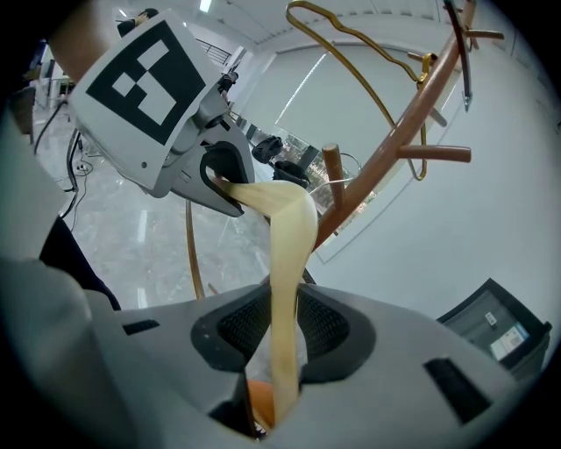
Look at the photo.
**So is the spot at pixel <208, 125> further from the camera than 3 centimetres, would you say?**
Yep

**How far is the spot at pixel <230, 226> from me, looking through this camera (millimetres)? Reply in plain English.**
The spot at pixel <230, 226> lies at roughly 1163 millimetres from the camera.

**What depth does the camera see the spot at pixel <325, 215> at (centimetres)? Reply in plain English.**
The camera sees the spot at pixel <325, 215> at a depth of 20.0 centimetres.

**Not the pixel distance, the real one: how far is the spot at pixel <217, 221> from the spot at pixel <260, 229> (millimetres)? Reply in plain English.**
The direct distance between the spot at pixel <217, 221> and the spot at pixel <260, 229> works out to 452 millimetres.

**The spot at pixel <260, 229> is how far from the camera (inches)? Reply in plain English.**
The distance between the lens and the spot at pixel <260, 229> is 54.6 inches.

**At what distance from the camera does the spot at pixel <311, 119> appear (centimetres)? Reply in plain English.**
From the viewpoint of this photo, the spot at pixel <311, 119> is 132.5 centimetres away.

